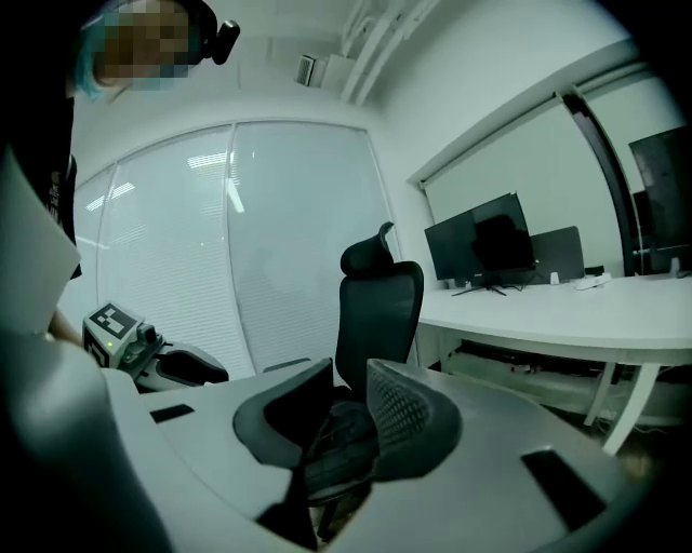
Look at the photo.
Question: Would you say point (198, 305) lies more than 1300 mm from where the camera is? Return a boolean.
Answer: false

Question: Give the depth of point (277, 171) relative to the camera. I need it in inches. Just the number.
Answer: 40

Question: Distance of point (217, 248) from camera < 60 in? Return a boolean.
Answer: true

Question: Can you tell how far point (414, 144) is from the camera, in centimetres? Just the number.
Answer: 123

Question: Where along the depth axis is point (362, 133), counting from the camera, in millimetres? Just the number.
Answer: 1361

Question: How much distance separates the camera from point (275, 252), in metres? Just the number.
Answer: 0.96

